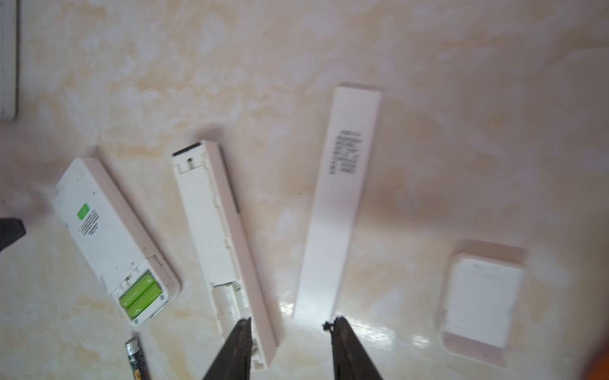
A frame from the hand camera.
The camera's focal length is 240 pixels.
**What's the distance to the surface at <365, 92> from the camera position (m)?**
0.152 m

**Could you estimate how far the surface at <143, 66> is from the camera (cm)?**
19.1 cm

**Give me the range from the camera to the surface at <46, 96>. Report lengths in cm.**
21.6 cm

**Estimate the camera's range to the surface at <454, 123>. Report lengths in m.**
0.147 m

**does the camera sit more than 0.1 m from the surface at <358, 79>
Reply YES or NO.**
YES

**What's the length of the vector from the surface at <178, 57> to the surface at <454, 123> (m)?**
0.198 m

